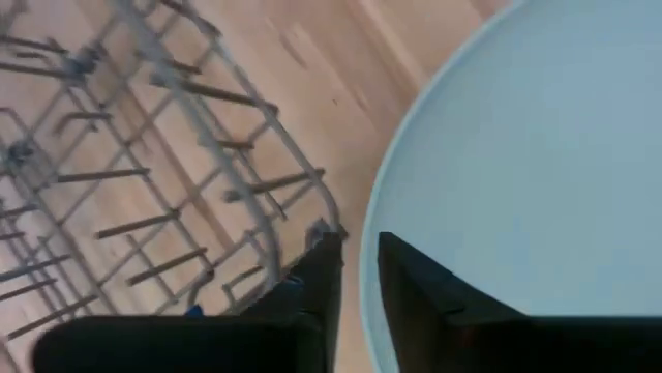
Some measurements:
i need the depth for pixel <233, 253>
9.8 inches

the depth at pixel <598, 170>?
6.2 inches

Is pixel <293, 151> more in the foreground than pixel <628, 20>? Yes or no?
no

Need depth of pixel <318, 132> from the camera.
9.0 inches

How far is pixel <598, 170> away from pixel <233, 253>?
9.0 inches

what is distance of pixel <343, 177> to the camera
8.9 inches

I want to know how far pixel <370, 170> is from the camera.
8.7 inches

